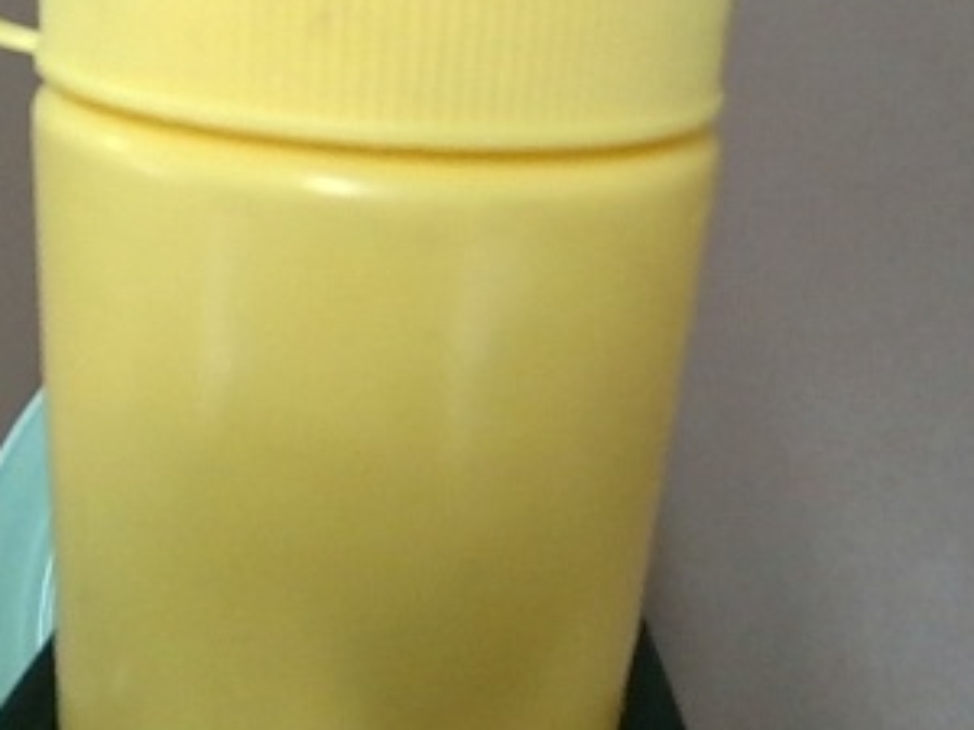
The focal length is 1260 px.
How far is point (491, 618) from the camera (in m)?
0.095
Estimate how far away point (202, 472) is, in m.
0.089
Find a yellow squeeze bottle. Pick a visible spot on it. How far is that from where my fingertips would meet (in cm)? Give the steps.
Where the fingertips would meet: at (363, 680), depth ≈ 16.4 cm
Yellow squeeze bottle: at (378, 56), depth ≈ 7.8 cm
Ahead = object depth − fingertip depth = 7.8 − 16.4 = -8.6 cm
Right of the fingertips ≈ 0.7 cm
Down from the fingertips ≈ -7.0 cm
Distance = √(ahead² + right² + down²) = √((-8.6)² + 0.7² + (-7.0)²) = 11.1 cm
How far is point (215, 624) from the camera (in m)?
0.093
